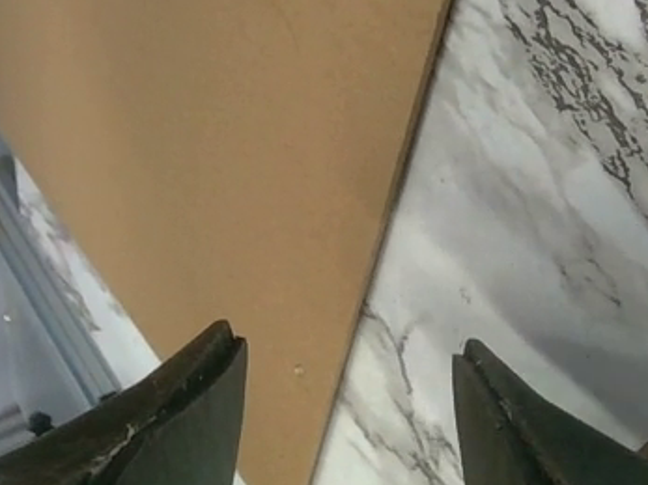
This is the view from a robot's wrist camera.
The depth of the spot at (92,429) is 97 mm.
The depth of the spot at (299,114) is 196 mm.
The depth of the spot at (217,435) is 130 mm.
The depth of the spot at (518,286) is 151 mm.
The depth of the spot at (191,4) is 225 mm.
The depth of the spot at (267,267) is 234 mm.
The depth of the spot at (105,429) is 96 mm.
